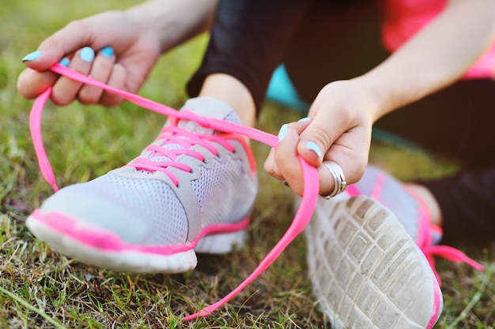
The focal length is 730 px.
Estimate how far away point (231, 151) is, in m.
0.813
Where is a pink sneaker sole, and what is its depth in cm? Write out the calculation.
Location: (129, 253)
Edge pixels: (29, 229), (239, 247)
Size in the image = sqrt((239 - 29)**2 + (247 - 229)**2) = 211 px
Physical size ~ 17.9 cm
Depth = focal length * physical size / size in the image = 730 * 17.9 / 211 = 61.9 cm
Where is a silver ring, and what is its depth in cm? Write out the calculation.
Location: (337, 178)
Edge pixels: (332, 161), (337, 193)
Size in the image = sqrt((337 - 332)**2 + (193 - 161)**2) = 32 px
Physical size ~ 3.1 cm
Depth = focal length * physical size / size in the image = 730 * 3.1 / 32 = 70.7 cm
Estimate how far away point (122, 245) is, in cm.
61.6
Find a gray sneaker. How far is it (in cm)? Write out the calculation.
Location: (159, 201)
Edge pixels: (54, 247), (254, 160)
Size in the image = sqrt((254 - 54)**2 + (247 - 160)**2) = 218 px
Physical size ~ 21.0 cm
Depth = focal length * physical size / size in the image = 730 * 21.0 / 218 = 70.3 cm
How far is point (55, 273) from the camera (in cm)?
72.8
